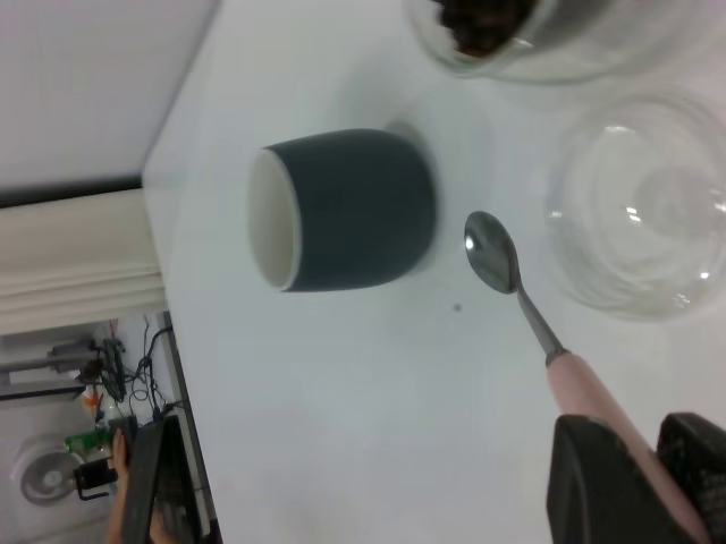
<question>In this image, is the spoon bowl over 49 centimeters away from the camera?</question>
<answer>No.</answer>
